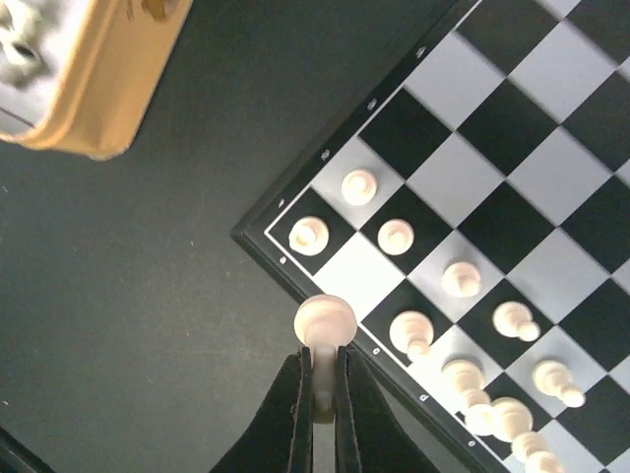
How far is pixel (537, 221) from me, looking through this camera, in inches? approximately 6.8 inches
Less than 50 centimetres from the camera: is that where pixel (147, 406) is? yes
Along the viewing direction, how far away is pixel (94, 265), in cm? approximately 22.3 centimetres
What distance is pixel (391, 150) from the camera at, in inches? approximately 7.1 inches
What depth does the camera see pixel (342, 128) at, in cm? approximately 18.2 centimetres
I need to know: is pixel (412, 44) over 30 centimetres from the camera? no
